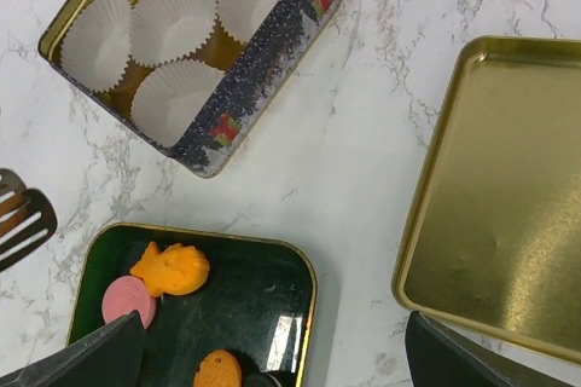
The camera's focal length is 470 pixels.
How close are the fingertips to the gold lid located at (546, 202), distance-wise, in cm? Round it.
approx 20 centimeters
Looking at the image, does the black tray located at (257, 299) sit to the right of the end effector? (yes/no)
no
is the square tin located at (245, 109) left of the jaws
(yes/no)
yes
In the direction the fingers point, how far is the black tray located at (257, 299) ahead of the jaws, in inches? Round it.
4 inches.
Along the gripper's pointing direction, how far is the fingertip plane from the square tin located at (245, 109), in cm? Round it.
About 21 centimeters.
